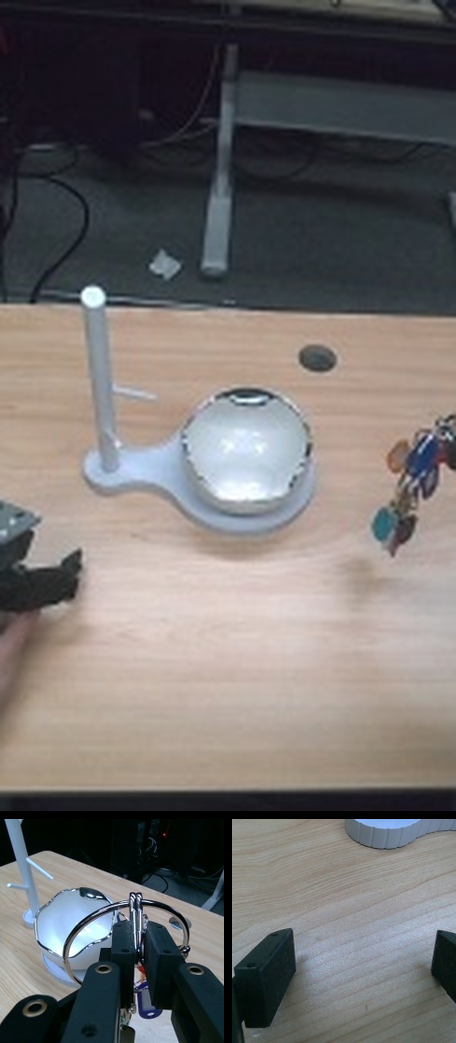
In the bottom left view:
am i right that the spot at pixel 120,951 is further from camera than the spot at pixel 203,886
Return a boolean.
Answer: False
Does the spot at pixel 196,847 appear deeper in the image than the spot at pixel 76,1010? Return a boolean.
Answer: True
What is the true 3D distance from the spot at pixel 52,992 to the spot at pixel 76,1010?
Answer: 0.289 metres
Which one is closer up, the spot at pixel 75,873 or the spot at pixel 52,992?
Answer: The spot at pixel 52,992
